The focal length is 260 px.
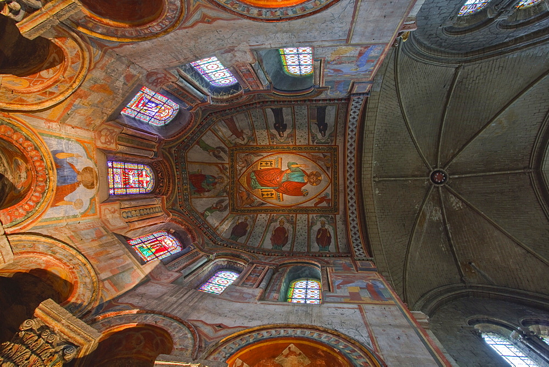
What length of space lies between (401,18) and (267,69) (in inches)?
159

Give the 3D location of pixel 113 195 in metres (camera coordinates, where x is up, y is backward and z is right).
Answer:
(-0.40, -8.72, -5.45)

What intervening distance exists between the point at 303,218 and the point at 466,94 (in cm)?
820

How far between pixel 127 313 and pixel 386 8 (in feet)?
28.7

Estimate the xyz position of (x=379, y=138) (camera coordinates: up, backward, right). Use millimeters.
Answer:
(1838, -10453, 4266)

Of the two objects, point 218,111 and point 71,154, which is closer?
point 71,154

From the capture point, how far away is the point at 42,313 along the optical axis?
5031 mm

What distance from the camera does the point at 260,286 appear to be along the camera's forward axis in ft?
27.1

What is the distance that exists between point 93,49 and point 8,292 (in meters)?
6.31

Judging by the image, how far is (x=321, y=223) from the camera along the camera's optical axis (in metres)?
11.8

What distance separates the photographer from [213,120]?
10875 mm

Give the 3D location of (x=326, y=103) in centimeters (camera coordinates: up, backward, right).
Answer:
(306, -987, 201)

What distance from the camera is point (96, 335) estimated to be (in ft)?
16.7

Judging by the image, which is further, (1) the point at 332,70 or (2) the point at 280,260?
(2) the point at 280,260

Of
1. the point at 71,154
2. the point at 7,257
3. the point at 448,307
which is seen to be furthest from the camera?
the point at 448,307

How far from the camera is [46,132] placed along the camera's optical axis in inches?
253

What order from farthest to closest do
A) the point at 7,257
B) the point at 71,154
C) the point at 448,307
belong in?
the point at 448,307
the point at 71,154
the point at 7,257

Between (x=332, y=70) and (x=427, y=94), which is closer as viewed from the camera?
(x=332, y=70)

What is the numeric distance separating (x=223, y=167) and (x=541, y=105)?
12.6m

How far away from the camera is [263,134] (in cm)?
1174

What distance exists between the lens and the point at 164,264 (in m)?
8.90

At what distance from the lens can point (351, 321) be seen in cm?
592

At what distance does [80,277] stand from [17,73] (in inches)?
192
